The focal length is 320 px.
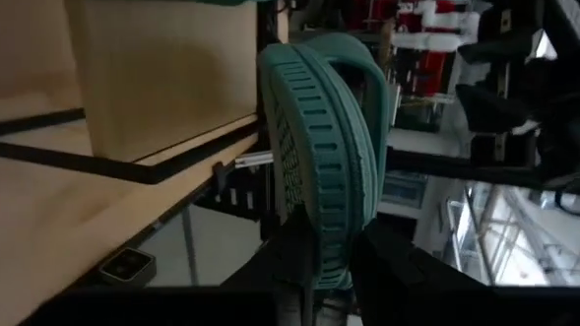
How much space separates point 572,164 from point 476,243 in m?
4.734

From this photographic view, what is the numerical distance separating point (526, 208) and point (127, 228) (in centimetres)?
431.0

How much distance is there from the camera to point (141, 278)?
1.172ft

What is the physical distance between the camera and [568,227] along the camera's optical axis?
302.8 cm

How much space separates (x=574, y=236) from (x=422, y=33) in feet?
8.341

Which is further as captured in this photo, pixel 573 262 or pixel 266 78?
pixel 573 262

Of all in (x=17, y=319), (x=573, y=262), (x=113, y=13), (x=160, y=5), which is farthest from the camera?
(x=573, y=262)

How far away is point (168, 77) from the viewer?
22.3 cm

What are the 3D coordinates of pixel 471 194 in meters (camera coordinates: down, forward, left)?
(0.446, 4.388, -2.562)

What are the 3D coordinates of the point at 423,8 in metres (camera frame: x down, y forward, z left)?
(-1.138, 2.321, -0.988)

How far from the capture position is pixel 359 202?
8.5cm

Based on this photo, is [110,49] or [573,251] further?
[573,251]

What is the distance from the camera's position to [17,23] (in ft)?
0.863

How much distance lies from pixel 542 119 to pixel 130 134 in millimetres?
400

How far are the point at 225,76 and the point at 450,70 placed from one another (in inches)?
158.74

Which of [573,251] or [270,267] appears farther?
[573,251]

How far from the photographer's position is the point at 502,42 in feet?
1.093

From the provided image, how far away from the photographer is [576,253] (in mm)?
2903

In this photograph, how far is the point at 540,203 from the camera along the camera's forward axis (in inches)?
133.41

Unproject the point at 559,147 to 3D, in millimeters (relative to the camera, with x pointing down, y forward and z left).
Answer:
(-18, 341, -300)

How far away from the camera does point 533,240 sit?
3.286 metres

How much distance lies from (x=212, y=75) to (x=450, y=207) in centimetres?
495.2

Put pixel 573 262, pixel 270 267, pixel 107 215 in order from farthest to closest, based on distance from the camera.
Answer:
1. pixel 573 262
2. pixel 107 215
3. pixel 270 267
